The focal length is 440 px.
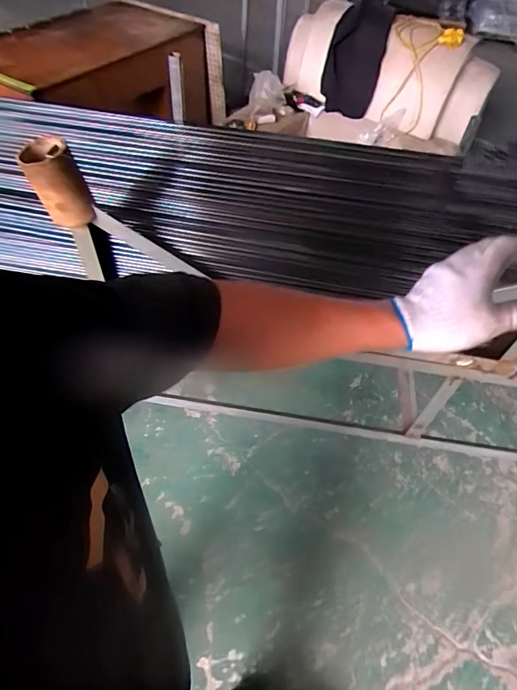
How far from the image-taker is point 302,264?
97.5 cm

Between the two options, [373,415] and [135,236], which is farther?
[373,415]

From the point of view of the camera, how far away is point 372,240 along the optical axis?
1019 millimetres

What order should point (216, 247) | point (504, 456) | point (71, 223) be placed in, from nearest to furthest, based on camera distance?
1. point (71, 223)
2. point (216, 247)
3. point (504, 456)

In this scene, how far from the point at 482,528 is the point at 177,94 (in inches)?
71.64

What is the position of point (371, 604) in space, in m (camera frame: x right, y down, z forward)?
(0.369, 0.844, 1.424)

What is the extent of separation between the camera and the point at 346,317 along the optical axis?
1.561 feet

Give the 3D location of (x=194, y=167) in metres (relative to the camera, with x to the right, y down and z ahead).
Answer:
(-0.168, -0.467, 1.152)

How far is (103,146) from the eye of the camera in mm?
1208

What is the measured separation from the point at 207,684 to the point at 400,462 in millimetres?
997

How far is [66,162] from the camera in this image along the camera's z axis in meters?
0.762

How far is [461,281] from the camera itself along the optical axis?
0.461m

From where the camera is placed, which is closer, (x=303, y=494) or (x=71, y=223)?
(x=71, y=223)

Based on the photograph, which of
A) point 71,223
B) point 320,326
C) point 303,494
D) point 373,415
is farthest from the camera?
point 373,415

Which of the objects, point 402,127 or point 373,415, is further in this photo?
point 402,127

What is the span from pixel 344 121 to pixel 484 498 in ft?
6.409

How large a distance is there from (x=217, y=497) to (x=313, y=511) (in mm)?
355

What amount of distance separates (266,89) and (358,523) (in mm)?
2021

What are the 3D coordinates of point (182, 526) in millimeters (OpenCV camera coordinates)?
(-269, 640, 1543)

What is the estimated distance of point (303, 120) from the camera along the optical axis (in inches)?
94.98

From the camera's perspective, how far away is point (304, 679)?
1247 mm

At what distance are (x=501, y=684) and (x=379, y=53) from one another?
2503mm

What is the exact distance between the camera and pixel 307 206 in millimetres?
1093
